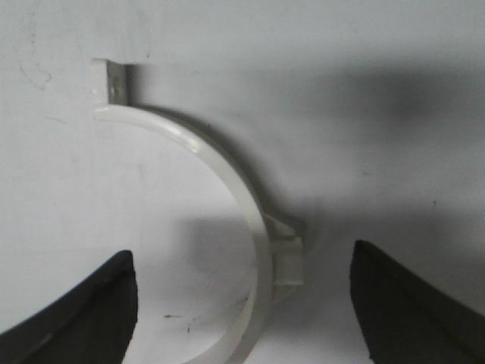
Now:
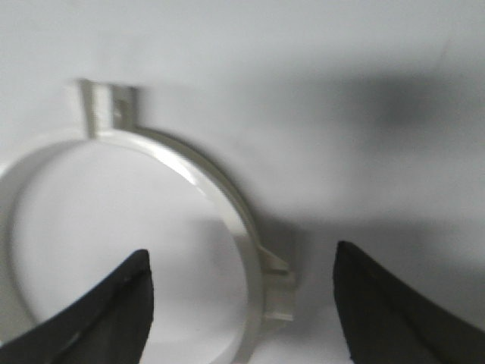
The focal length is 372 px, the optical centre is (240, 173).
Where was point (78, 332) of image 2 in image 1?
on the gripper
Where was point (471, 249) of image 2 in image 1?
out of view
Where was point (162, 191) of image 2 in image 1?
out of view
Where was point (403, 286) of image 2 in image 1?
on the gripper
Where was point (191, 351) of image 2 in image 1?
out of view
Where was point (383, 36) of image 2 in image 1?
out of view
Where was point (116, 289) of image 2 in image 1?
on the gripper
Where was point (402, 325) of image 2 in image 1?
on the gripper
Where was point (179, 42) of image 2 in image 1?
out of view
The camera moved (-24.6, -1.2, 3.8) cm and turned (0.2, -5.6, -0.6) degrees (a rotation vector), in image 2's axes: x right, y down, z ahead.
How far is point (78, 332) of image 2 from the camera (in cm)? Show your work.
Match in image 1: it moves with the camera, so can't triangulate
Depth by eye ≈ 7.1 cm
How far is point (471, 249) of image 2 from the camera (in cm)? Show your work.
Match in image 1: out of view, so can't triangulate
Depth by eye ≈ 13.9 cm
